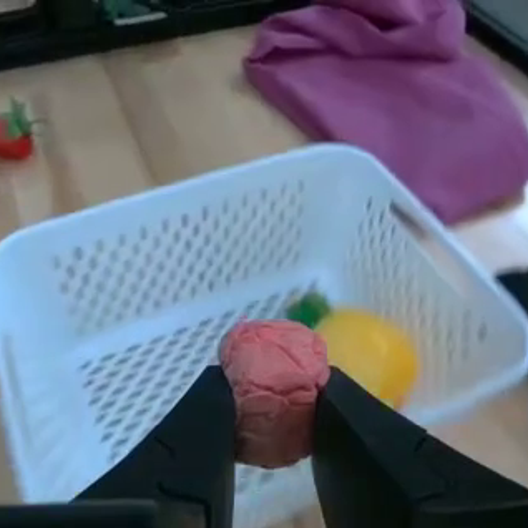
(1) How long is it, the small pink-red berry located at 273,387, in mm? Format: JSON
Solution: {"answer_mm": 28}
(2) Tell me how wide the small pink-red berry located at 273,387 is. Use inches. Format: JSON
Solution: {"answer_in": 0.6}
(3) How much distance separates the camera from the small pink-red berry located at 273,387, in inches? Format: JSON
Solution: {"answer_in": 3.7}
